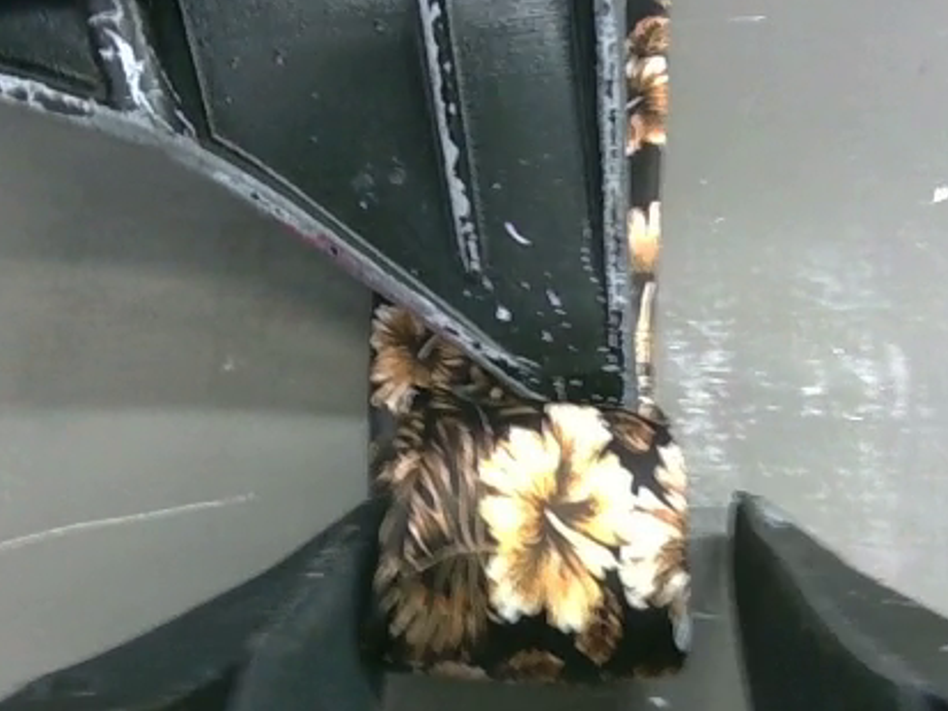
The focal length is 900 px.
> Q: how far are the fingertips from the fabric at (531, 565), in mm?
34
